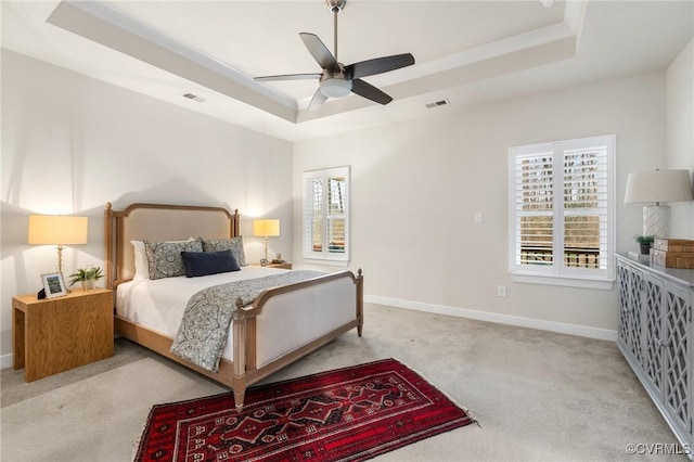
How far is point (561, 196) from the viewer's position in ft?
12.0

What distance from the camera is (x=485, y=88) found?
3.62m

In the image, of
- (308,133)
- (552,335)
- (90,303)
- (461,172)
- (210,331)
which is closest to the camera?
(210,331)

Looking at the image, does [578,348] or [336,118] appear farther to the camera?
[336,118]

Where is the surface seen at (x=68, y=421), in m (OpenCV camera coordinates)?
(-1.76, 1.21, 2.07)

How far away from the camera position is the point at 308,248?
584 centimetres

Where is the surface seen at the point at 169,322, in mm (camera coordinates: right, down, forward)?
(-1502, 776, 2768)

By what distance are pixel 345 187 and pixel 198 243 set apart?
2.44 m

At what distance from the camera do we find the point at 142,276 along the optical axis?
3.46 metres

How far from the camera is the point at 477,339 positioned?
137 inches

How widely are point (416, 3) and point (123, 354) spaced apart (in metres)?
4.13

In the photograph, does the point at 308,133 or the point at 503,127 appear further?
the point at 308,133

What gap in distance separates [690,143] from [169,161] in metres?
5.23

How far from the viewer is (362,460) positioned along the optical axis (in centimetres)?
173

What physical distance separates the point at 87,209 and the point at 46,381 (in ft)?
5.32

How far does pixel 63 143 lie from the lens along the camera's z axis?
3.20 metres

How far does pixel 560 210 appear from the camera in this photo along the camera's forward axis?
366cm

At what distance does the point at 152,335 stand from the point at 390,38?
11.7ft

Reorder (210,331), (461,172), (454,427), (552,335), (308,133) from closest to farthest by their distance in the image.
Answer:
(454,427) < (210,331) < (552,335) < (461,172) < (308,133)

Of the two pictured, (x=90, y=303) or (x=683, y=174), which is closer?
(x=683, y=174)

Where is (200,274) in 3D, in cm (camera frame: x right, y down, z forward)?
(-157, 47, 349)

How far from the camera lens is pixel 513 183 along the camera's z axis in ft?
12.9

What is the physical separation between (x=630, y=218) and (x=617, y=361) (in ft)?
4.76
